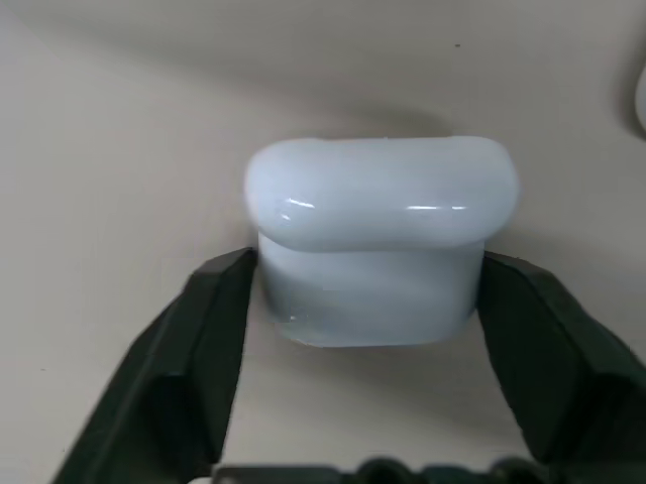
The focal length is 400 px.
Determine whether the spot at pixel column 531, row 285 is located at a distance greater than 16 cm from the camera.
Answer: No.
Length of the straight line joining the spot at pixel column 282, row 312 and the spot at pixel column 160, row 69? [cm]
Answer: 6.1 cm.
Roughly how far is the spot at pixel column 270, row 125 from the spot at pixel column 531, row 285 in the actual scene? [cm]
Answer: 6.3 cm.
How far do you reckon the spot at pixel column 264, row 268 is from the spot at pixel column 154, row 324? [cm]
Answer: 2.9 cm.
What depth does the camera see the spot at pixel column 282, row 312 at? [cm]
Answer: 9.2 cm.
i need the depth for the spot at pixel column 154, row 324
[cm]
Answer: 6.8 cm.
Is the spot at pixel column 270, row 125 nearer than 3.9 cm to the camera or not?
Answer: No.
